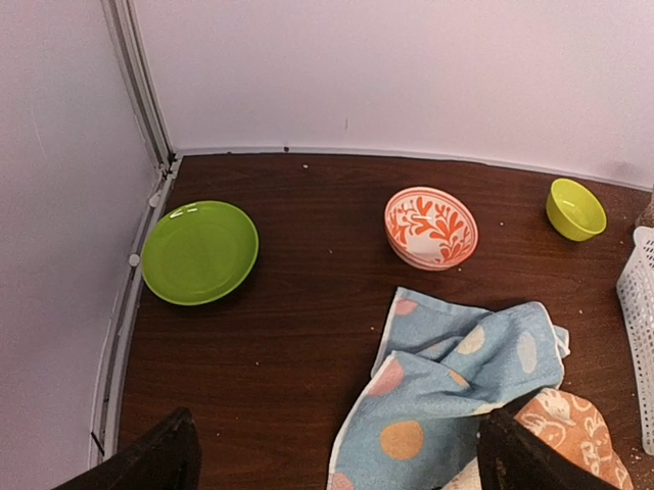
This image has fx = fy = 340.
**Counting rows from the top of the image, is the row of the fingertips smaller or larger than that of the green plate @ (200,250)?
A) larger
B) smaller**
A

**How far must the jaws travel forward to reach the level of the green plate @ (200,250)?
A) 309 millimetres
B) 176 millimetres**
A

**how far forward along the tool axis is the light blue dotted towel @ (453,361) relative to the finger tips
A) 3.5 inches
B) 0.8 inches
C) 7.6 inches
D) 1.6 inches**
C

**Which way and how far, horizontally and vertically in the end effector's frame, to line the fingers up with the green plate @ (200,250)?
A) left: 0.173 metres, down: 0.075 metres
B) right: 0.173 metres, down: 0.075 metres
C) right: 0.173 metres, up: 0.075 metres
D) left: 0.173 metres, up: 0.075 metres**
A

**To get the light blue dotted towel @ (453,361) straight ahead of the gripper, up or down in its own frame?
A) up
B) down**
B

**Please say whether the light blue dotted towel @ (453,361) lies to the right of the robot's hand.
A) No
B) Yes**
B

